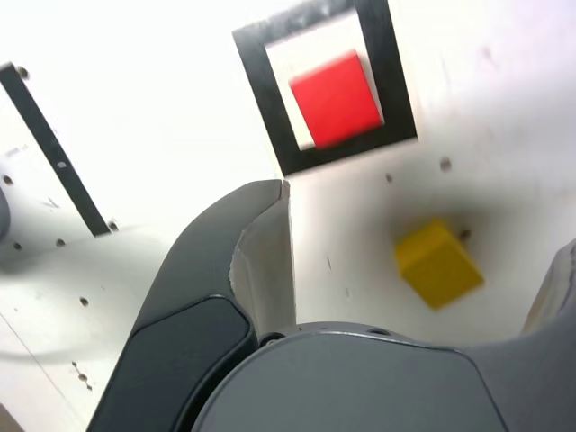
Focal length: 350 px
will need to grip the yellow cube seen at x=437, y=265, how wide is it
Roughly 4.3 cm.

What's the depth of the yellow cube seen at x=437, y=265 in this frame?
Roughly 23.2 cm.

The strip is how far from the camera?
Roughly 29.0 cm.

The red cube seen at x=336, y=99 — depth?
Roughly 19.9 cm.

